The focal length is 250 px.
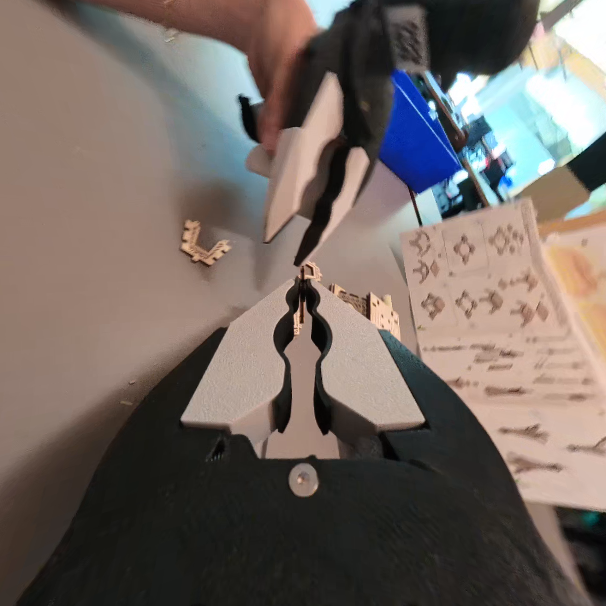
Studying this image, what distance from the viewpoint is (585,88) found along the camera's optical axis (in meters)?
4.396

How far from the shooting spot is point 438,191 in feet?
14.552

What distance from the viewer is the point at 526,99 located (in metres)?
4.739

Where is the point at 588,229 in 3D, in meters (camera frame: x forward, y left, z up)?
(0.343, -0.385, 0.099)

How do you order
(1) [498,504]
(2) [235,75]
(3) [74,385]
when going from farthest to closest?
(2) [235,75] → (3) [74,385] → (1) [498,504]

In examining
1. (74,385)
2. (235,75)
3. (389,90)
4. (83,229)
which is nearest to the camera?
(74,385)

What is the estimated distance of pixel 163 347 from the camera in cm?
14.5

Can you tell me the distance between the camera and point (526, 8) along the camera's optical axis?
0.384 feet

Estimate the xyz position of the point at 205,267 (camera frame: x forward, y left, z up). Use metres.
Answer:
(0.182, 0.069, 0.026)

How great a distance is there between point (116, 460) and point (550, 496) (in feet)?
1.078

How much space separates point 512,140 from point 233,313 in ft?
22.600

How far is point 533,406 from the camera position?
26.9 centimetres

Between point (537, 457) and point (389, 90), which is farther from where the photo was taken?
point (537, 457)

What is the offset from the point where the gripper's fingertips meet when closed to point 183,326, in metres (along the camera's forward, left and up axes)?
(0.003, 0.074, -0.029)

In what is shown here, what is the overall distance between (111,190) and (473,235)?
16.01 inches

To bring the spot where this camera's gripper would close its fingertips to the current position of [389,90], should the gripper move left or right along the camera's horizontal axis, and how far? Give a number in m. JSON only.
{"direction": "right", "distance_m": 0.065}

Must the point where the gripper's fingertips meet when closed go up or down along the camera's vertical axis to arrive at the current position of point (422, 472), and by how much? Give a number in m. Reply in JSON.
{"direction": "down", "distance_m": 0.048}

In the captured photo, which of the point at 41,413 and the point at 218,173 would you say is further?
the point at 218,173

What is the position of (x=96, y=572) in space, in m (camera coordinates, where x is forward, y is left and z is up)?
(0.039, 0.032, -0.041)

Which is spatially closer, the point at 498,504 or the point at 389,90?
the point at 498,504

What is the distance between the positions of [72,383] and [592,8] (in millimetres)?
7455

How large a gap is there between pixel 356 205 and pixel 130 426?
388 mm

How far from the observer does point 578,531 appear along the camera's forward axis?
87.3cm

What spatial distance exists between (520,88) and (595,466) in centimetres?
716.7

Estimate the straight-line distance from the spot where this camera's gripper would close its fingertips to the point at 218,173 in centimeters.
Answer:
14.5

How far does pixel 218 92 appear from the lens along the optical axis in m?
0.268

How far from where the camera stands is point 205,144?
0.227 m
